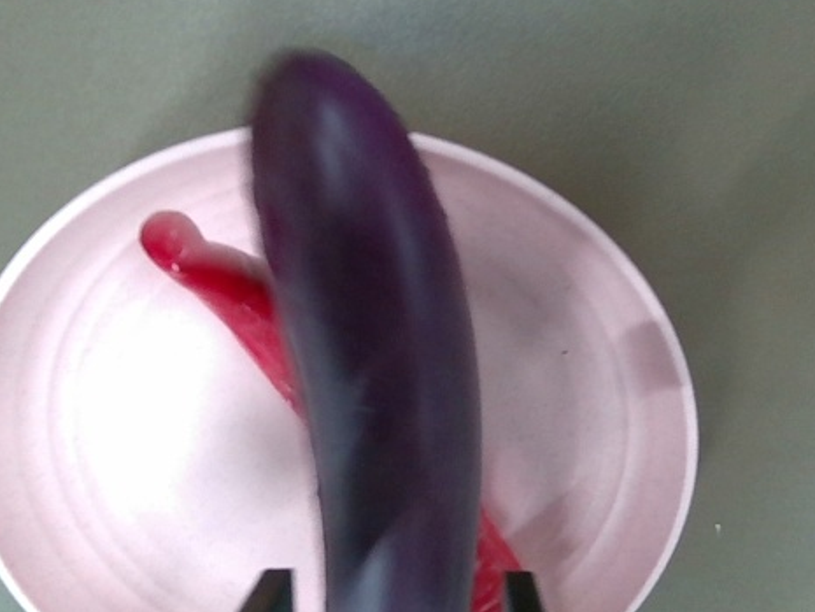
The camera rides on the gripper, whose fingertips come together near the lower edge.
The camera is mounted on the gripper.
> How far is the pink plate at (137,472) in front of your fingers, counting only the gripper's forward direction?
Around 42 millimetres.
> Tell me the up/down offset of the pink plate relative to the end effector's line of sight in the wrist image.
Up: 22 millimetres.
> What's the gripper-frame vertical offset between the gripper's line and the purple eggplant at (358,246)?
Up: 84 millimetres.
